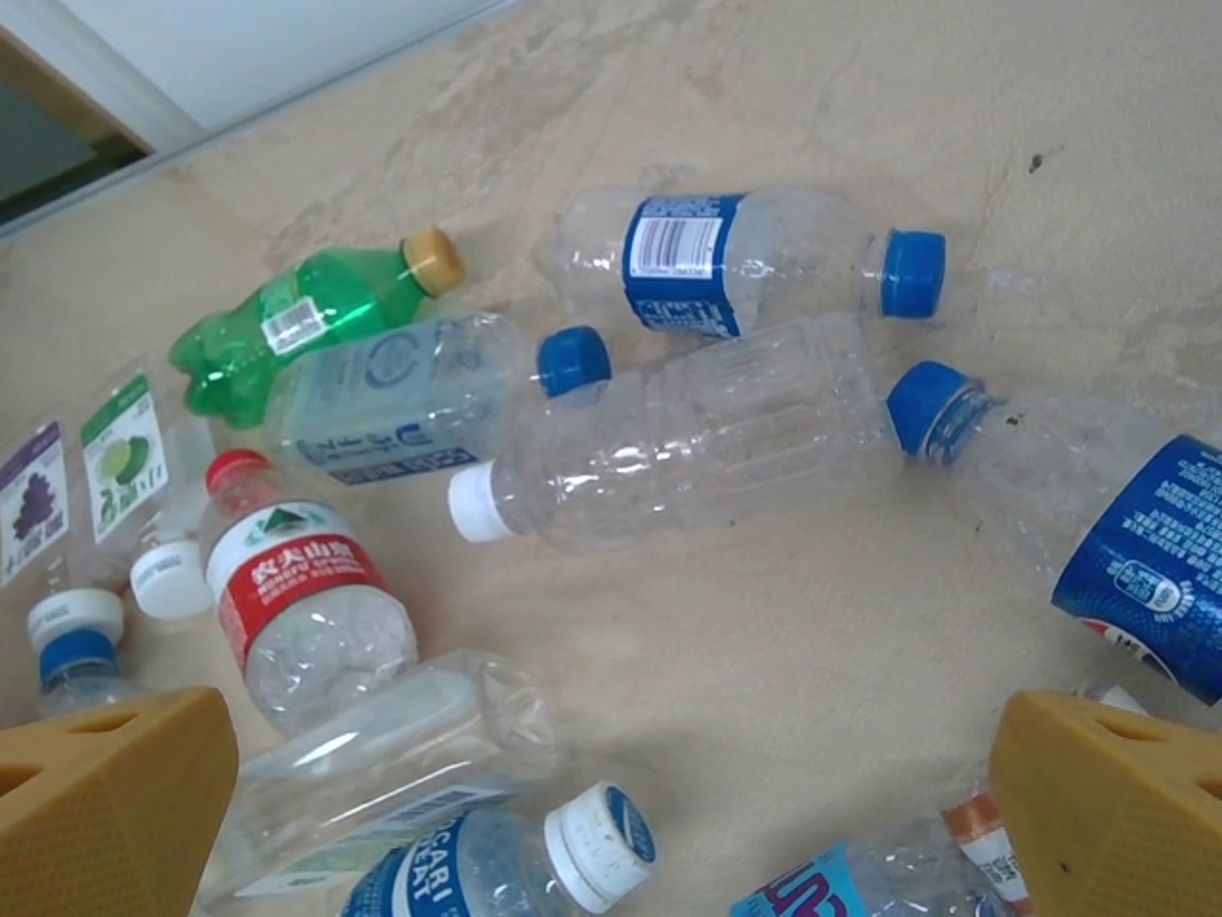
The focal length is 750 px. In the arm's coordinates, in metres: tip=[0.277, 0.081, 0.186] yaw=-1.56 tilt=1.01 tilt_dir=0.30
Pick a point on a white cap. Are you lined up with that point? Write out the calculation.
White cap: at (600, 841)
Where the gripper would land if lowered straight down: (838, 797)
Offset right in the image ~ -0.061 m
Offset up in the image ~ -0.012 m
Image right, in the arm's axes = (cos(yaw), sin(yaw)) = (cos(-1.56), sin(-1.56)) = (0.011, -1.000)
Image up, in the arm's axes = (-sin(yaw), cos(yaw)) = (1.000, 0.011)
Move = offset right * image right + offset up * image up = -0.061 * (0.011, -1.000) + (-0.012) * (1.000, 0.011) = (-0.013, 0.061) m
Goal = tip + move = (0.277, 0.081) + (-0.013, 0.061) = (0.264, 0.142) m
Length of the move = sqrt((-0.013)**2 + 0.061**2) = 0.062 m
Lined up (within 0.02 m)? 0.062 >= 0.02, so no
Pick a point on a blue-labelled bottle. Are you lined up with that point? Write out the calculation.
Blue-labelled bottle: at (1100, 501)
Where the gripper would land if lowered straight down: (838, 797)
Offset right in the image ~ 0.082 m
Offset up in the image ~ 0.064 m
Image right, in the arm's axes = (cos(yaw), sin(yaw)) = (cos(-1.56), sin(-1.56)) = (0.011, -1.000)
Image up, in the arm's axes = (-sin(yaw), cos(yaw)) = (1.000, 0.011)
Move = offset right * image right + offset up * image up = 0.082 * (0.011, -1.000) + 0.064 * (1.000, 0.011) = (0.065, -0.081) m
Goal = tip + move = (0.277, 0.081) + (0.065, -0.081) = (0.342, 0.000) m
Length of the move = sqrt(0.065**2 + (-0.081)**2) = 0.104 m
Lined up (within 0.02 m)? 0.104 >= 0.02, so no
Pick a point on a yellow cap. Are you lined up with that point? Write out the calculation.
Yellow cap: at (430, 253)
Where the gripper would land if lowered straight down: (838, 797)
Offset right in the image ~ -0.153 m
Offset up in the image ~ 0.239 m
Image right, in the arm's axes = (cos(yaw), sin(yaw)) = (cos(-1.56), sin(-1.56)) = (0.011, -1.000)
Image up, in the arm's axes = (-sin(yaw), cos(yaw)) = (1.000, 0.011)
Move = offset right * image right + offset up * image up = -0.153 * (0.011, -1.000) + 0.239 * (1.000, 0.011) = (0.237, 0.156) m
Goal = tip + move = (0.277, 0.081) + (0.237, 0.156) = (0.514, 0.237) m
Length of the move = sqrt(0.237**2 + 0.156**2) = 0.284 m
Lined up (within 0.02 m)? 0.284 >= 0.02, so no
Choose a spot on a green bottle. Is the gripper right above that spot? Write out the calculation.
Green bottle: at (346, 295)
Where the gripper would land if lowered straight down: (838, 797)
Offset right in the image ~ -0.195 m
Offset up in the image ~ 0.221 m
Image right, in the arm's axes = (cos(yaw), sin(yaw)) = (cos(-1.56), sin(-1.56)) = (0.011, -1.000)
Image up, in the arm's axes = (-sin(yaw), cos(yaw)) = (1.000, 0.011)
Move = offset right * image right + offset up * image up = -0.195 * (0.011, -1.000) + 0.221 * (1.000, 0.011) = (0.219, 0.197) m
Goal = tip + move = (0.277, 0.081) + (0.219, 0.197) = (0.496, 0.278) m
Length of the move = sqrt(0.219**2 + 0.197**2) = 0.295 m
Lined up (within 0.02 m)? 0.295 >= 0.02, so no
